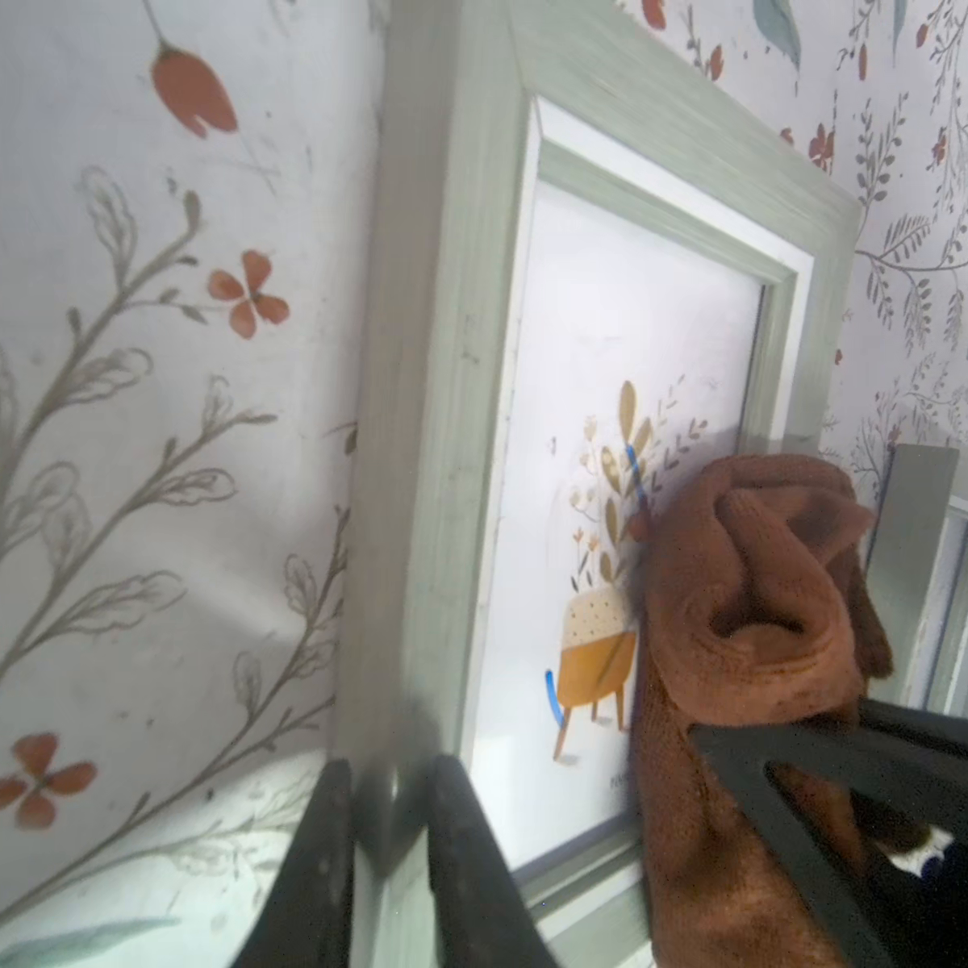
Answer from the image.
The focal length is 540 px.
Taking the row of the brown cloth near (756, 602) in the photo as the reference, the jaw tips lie below it.
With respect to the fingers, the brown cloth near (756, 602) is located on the right.
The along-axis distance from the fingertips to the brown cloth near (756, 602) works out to 3.9 centimetres.
